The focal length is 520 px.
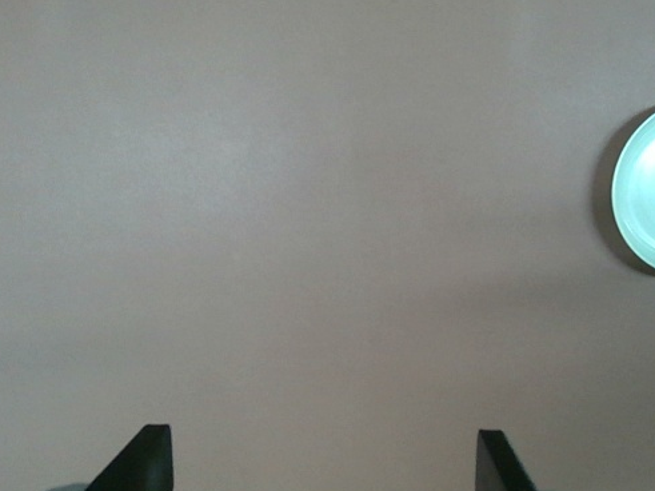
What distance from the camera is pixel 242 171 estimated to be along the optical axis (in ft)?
1.982

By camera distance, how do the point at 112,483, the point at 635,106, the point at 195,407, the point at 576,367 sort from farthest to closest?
the point at 195,407, the point at 576,367, the point at 635,106, the point at 112,483

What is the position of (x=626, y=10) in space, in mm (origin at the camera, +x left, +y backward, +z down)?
(-324, -545, -256)

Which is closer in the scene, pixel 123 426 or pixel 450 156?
pixel 450 156

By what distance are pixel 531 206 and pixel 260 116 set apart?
1.065 feet

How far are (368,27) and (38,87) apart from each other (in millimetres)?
383

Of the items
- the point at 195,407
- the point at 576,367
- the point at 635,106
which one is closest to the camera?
the point at 635,106

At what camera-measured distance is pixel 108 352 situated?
0.646 metres

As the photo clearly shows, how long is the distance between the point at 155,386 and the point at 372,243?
32.2 centimetres

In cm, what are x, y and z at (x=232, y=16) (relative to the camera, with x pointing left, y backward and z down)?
(10.4, -58.4, -25.3)

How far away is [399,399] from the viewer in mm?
621

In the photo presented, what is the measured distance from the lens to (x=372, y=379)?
621 millimetres

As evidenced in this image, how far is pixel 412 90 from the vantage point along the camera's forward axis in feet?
1.889

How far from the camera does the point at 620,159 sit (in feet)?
1.775

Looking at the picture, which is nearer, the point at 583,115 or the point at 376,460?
the point at 583,115

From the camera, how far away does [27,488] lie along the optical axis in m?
0.678

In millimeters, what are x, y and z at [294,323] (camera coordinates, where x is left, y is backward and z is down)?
(39, -621, 94)

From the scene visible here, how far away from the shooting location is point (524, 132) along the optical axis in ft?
1.872

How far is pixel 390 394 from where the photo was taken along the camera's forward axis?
2.038 feet

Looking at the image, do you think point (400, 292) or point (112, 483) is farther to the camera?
point (400, 292)

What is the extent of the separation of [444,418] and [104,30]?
600 millimetres

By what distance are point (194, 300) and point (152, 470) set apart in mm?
503

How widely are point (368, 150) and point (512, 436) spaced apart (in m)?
0.388
